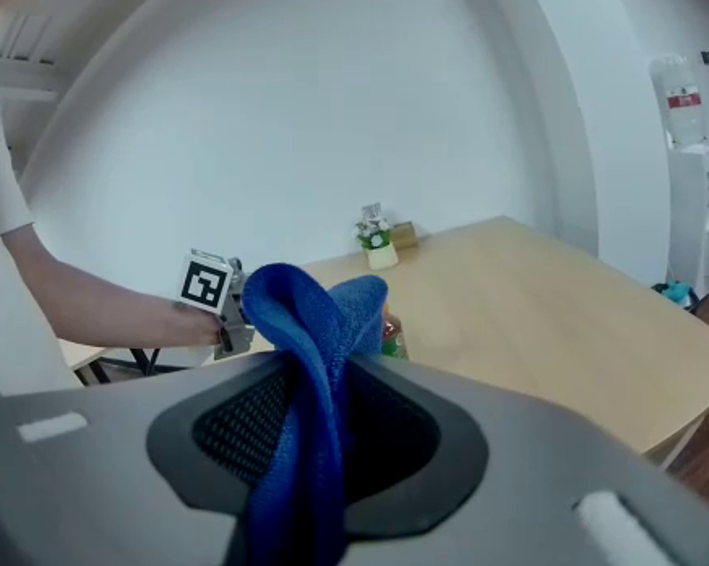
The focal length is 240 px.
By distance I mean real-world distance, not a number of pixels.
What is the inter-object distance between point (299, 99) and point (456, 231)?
90.3 cm

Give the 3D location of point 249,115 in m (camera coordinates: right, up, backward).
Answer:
(-0.490, 0.780, -0.913)

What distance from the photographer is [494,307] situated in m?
0.493

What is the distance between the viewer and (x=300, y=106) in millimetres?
882

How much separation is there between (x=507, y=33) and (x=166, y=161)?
1.878m

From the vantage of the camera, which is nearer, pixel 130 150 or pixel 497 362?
pixel 497 362

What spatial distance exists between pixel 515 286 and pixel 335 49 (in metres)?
1.122

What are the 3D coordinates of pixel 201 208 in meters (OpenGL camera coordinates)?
(-0.834, 0.386, -1.137)

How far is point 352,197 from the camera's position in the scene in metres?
1.040

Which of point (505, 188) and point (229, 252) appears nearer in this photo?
point (505, 188)

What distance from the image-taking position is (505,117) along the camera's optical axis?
824 millimetres

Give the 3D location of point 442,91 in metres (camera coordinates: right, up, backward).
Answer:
(0.394, 0.770, -0.810)

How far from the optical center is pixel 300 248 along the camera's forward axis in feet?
3.835

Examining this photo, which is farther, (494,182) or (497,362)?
(494,182)

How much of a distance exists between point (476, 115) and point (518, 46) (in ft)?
1.351

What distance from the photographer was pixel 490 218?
1012 millimetres

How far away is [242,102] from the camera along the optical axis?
2.905ft

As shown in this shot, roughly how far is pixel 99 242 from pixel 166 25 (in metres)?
1.725

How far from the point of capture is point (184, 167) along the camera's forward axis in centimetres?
104.8

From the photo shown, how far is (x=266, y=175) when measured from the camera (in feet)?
3.386

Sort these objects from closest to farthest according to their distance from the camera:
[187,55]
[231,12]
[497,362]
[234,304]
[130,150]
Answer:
[234,304] < [497,362] < [231,12] < [187,55] < [130,150]

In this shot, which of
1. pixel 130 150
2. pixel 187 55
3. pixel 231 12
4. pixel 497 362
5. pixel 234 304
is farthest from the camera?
pixel 130 150

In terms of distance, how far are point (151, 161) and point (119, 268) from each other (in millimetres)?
983
